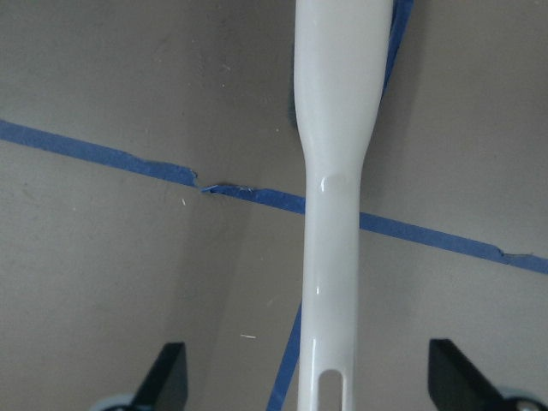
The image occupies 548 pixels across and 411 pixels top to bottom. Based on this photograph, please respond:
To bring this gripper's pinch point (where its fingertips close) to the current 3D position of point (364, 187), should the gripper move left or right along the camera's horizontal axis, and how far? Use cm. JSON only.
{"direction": "right", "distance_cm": 3.8}

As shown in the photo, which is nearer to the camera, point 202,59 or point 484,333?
point 202,59

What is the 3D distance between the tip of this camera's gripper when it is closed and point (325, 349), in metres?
0.009

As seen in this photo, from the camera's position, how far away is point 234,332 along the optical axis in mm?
248

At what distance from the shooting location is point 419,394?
0.269 metres

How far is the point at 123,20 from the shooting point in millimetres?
198

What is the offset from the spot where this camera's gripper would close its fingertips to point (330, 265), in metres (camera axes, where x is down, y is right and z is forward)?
(-0.035, 0.010, 0.003)

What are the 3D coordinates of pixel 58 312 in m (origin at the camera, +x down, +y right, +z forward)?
(0.066, -0.132, 0.237)

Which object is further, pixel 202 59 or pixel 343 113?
pixel 202 59

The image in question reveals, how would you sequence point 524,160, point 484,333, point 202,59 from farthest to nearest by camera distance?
point 484,333
point 524,160
point 202,59

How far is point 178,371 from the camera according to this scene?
0.132 metres

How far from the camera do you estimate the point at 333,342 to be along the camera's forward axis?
162 mm

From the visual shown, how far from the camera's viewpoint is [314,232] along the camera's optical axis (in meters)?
0.165

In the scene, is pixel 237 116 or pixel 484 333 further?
pixel 484 333

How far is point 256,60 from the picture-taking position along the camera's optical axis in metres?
0.207

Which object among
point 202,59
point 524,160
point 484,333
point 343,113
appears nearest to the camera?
point 343,113

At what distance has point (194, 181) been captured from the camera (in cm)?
22.1

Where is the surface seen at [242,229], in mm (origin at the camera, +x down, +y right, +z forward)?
(16, -21, 230)

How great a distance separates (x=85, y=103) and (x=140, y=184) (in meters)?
0.051

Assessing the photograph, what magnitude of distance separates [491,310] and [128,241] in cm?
23.0

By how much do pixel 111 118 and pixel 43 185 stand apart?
54mm

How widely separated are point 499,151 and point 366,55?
4.63 inches

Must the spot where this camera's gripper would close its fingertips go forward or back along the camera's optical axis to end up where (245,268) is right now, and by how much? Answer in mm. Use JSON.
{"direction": "forward", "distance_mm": 77}

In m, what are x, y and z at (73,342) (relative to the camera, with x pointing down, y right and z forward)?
(0.086, -0.126, 0.242)

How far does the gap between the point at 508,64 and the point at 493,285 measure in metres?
0.133

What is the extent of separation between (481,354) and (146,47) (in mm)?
278

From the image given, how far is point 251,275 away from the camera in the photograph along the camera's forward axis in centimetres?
23.8
